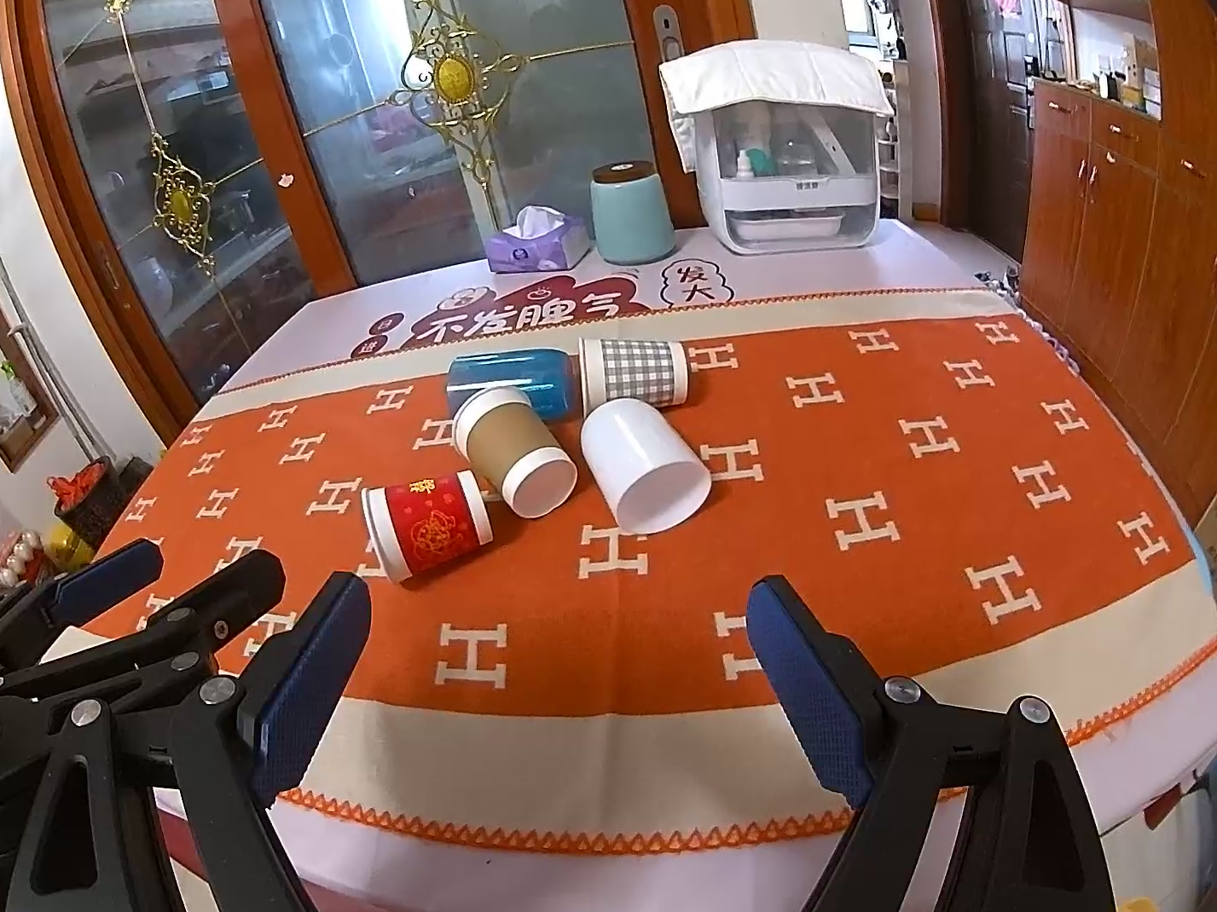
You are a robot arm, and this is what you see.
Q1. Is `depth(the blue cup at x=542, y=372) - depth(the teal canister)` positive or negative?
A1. negative

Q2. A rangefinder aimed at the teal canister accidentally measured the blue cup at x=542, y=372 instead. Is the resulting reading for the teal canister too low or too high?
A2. too low

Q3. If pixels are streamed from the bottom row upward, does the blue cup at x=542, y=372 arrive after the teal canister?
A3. no

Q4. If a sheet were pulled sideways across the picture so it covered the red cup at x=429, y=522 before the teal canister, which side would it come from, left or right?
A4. left

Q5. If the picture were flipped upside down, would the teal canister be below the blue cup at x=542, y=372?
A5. yes

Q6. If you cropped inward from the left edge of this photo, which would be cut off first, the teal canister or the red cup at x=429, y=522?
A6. the red cup

